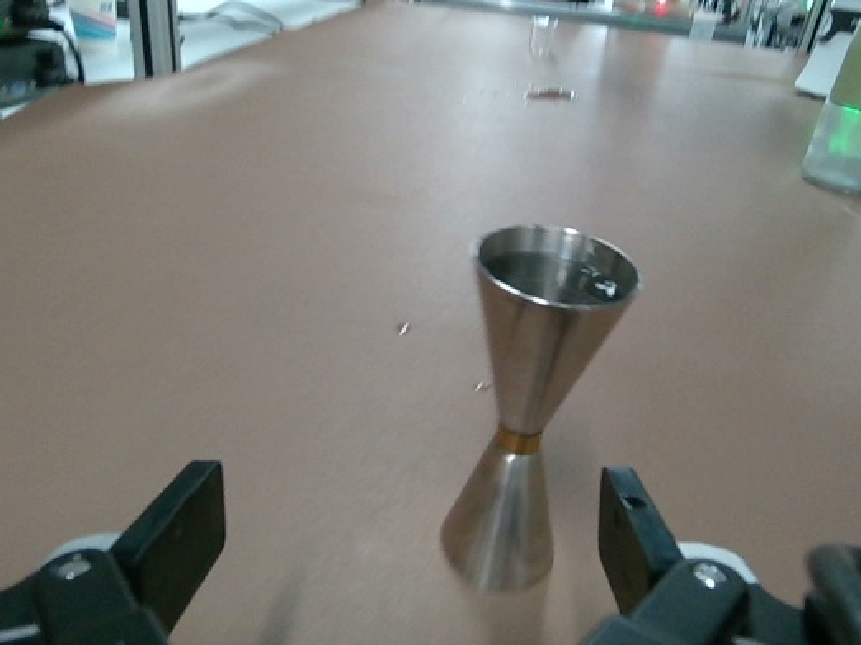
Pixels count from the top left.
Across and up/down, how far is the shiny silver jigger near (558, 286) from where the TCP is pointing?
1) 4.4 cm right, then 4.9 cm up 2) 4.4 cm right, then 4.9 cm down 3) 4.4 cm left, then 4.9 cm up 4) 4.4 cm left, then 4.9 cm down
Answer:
1) 4.4 cm right, then 4.9 cm up
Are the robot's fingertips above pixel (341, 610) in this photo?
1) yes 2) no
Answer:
1) yes
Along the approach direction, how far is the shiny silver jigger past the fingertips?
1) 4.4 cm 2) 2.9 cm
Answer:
1) 4.4 cm
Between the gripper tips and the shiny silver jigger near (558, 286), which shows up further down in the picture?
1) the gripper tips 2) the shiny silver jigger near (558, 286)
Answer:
1) the gripper tips
